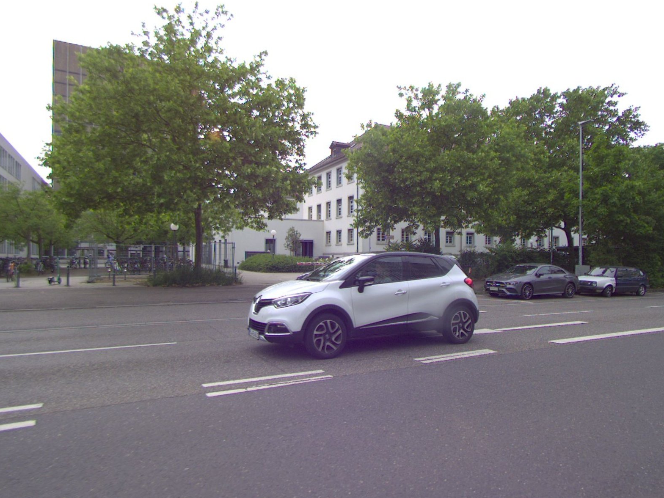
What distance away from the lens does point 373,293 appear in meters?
6.51

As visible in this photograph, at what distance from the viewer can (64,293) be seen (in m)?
14.4

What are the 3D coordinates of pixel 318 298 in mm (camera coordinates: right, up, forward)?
(-204, -696, 6086)

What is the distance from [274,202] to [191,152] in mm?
4066

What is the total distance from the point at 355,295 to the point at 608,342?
14.8ft

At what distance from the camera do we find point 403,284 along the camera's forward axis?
6.80 meters

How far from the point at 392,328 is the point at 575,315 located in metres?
6.49

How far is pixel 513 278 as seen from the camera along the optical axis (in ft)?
56.2

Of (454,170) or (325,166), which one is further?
(325,166)

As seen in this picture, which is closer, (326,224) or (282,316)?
(282,316)

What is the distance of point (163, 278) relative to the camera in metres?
18.5

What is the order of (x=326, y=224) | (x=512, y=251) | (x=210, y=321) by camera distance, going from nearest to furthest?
(x=210, y=321), (x=512, y=251), (x=326, y=224)

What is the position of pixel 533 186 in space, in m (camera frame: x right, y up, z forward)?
(14.16, 4.21, 29.52)

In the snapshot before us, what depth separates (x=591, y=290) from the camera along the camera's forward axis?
20513mm

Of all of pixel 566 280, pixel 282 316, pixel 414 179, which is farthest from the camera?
pixel 414 179

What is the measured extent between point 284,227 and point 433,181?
2794cm

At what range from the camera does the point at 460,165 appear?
21.3m

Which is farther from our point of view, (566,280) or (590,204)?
(590,204)

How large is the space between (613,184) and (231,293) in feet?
70.3

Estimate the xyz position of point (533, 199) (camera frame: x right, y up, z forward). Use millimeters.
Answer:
(13968, 3267, 29157)

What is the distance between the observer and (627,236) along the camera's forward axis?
78.3ft

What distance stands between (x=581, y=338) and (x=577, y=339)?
7.7 inches

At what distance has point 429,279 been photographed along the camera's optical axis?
7115 millimetres
